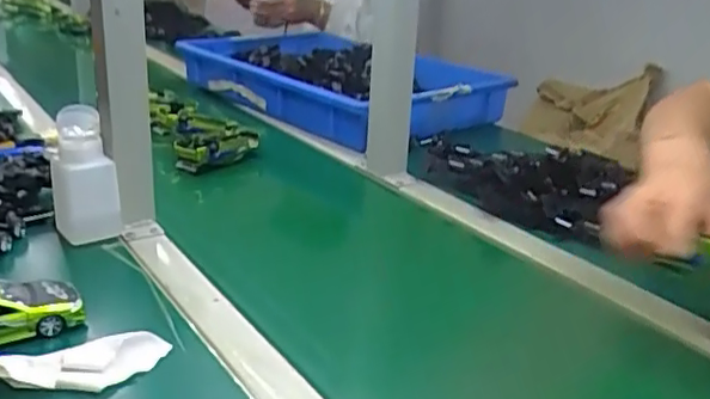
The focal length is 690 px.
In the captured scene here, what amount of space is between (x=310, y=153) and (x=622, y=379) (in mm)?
484

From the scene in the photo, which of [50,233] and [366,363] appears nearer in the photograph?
[50,233]

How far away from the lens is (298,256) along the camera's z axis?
1.07 metres

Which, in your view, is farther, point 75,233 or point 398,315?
point 398,315

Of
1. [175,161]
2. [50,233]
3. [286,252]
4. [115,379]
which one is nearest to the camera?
[115,379]

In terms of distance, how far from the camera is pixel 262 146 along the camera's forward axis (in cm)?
94.8

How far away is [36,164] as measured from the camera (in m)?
0.81

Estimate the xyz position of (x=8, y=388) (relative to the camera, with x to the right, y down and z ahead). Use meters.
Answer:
(-0.240, 0.131, 0.476)

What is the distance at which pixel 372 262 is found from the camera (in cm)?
107.2

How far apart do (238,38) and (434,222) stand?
788 mm

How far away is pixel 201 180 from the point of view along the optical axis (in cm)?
89.1

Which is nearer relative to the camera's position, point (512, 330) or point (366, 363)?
point (512, 330)

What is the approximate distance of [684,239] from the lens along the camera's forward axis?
52.5cm

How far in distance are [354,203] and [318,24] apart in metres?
0.62

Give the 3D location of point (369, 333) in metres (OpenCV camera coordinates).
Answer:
(0.024, 0.218, 1.114)

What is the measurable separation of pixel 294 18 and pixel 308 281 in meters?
0.67

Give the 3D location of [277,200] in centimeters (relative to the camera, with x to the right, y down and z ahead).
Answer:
(-11.3, 0.1, 100.7)

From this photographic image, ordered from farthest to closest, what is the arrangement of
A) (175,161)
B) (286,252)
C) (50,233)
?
1. (286,252)
2. (175,161)
3. (50,233)

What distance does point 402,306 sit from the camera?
1090 mm

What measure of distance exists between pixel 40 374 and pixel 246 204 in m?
0.52

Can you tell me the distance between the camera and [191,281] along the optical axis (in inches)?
25.15

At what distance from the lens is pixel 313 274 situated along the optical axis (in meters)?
1.08

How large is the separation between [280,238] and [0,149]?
401 mm
